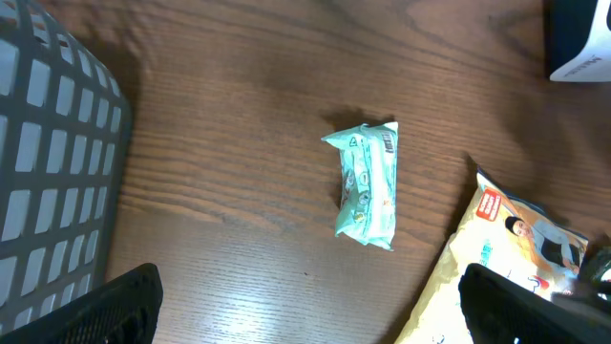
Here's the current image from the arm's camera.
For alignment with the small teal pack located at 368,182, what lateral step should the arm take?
Measured sideways from the fingers, the position of the small teal pack located at 368,182 is 55mm right.
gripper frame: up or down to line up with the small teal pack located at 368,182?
In the gripper frame, pointing straight at the small teal pack located at 368,182 requires the gripper to move down.
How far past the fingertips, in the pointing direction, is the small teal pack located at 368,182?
Depth-wise, along the approach, the small teal pack located at 368,182 lies in front of the fingers by 178mm.
